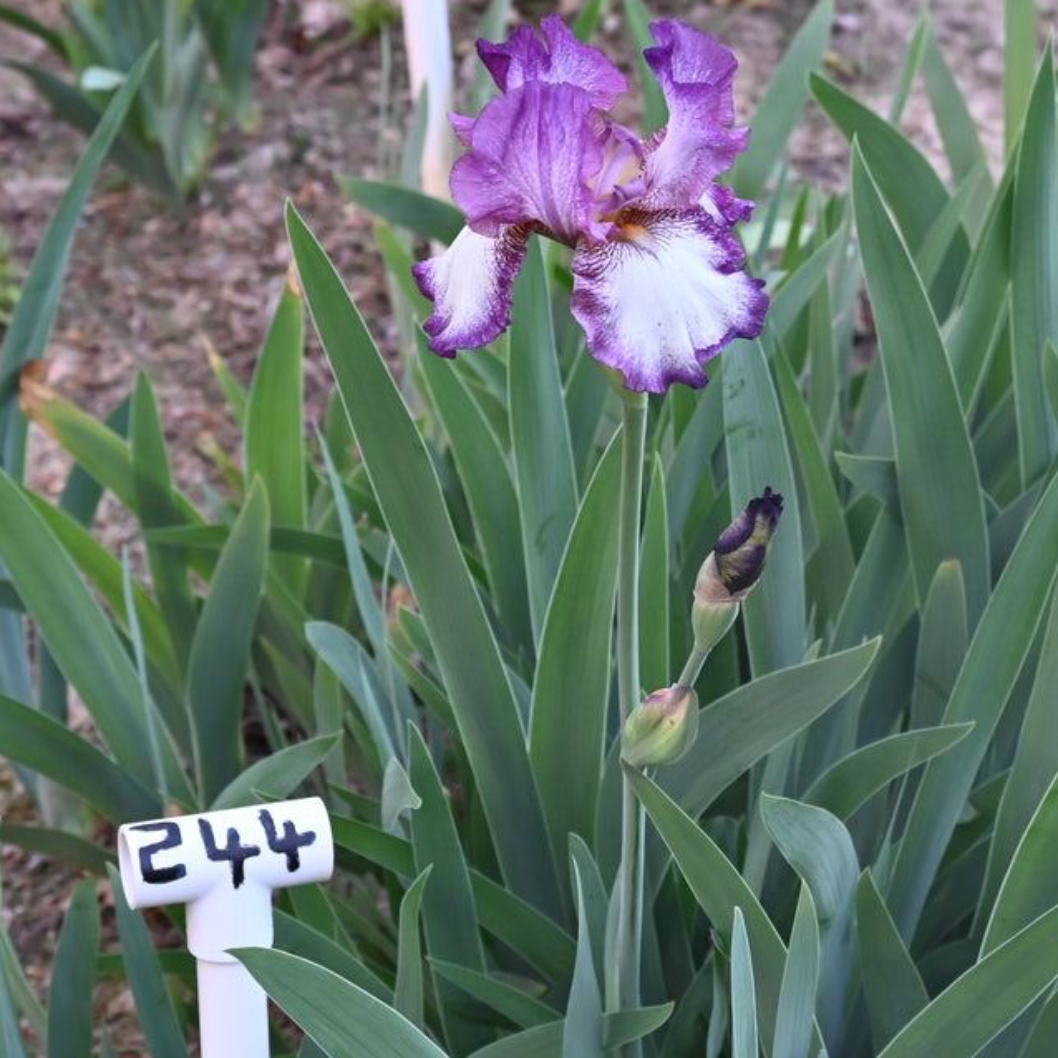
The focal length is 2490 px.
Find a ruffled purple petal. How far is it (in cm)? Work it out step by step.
Location: (692, 118)
Edges: (687, 208), (695, 30)
Size in the image = √((695 - 687)² + (208 - 30)²) = 178 px
True size ≈ 5.3 cm
Distance from the camera = focal length · true size / size in the image = 2490 · 5.3 / 178 = 74.1 cm
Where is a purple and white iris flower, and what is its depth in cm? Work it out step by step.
Location: (604, 204)
Edges: (533, 27), (665, 387)
Size in the image = √((665 - 533)² + (387 - 27)²) = 383 px
True size ≈ 11.5 cm
Distance from the camera = focal length · true size / size in the image = 2490 · 11.5 / 383 = 74.8 cm
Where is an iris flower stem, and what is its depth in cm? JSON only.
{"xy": [632, 808], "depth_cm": 85.2}
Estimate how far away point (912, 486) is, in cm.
107.6
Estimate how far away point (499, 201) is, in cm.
75.3
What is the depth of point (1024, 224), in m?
1.149
